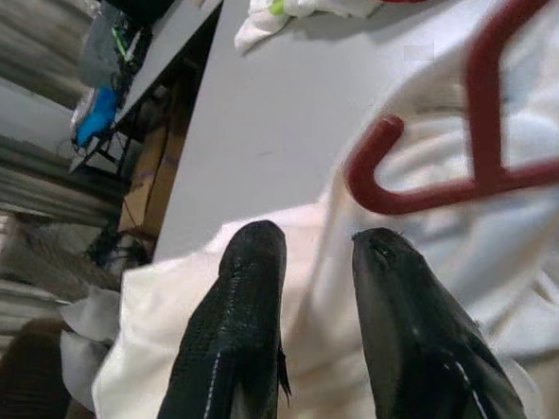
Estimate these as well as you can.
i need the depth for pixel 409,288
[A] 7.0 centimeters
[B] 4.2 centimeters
A
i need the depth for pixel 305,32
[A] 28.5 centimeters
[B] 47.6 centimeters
B
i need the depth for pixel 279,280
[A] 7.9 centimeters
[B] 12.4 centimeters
A
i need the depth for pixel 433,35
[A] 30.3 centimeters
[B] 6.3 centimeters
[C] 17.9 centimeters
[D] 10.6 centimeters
A
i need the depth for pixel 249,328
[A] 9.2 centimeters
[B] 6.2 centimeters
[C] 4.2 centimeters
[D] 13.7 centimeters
B
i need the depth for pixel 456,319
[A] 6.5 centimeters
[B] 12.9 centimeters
A
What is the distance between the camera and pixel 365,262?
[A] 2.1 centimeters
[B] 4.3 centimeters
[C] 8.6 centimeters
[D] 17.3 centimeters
C
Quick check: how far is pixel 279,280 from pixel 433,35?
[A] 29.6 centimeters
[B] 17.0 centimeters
A
